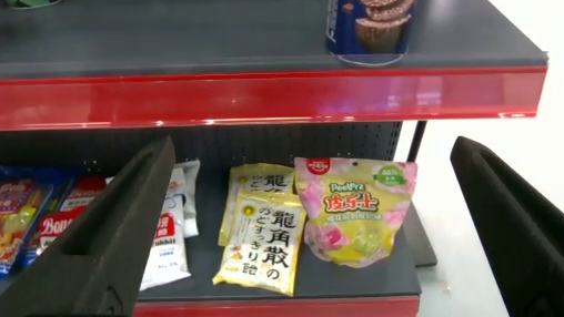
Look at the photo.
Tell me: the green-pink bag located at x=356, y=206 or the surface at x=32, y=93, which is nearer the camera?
The surface at x=32, y=93 is the nearer one.
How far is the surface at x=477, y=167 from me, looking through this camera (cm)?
Somewhere near 11.1 cm.
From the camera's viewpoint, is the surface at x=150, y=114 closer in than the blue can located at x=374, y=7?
No.
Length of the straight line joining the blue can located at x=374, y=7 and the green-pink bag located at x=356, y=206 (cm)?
36.6 cm or so.
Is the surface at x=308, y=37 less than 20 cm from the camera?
No.
